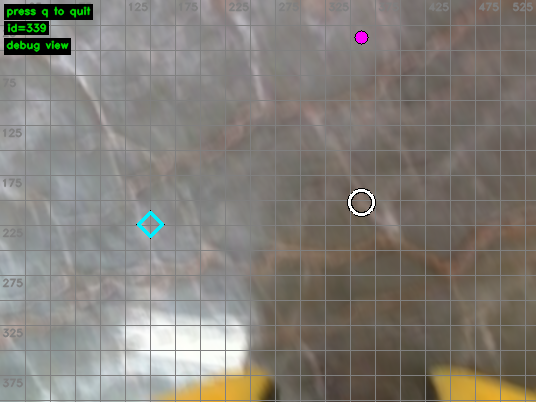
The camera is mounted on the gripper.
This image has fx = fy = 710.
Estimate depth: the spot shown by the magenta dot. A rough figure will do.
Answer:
83 mm
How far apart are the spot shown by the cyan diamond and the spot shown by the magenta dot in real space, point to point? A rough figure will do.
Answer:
40 mm
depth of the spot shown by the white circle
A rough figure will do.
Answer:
89 mm
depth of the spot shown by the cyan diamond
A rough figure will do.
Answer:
101 mm
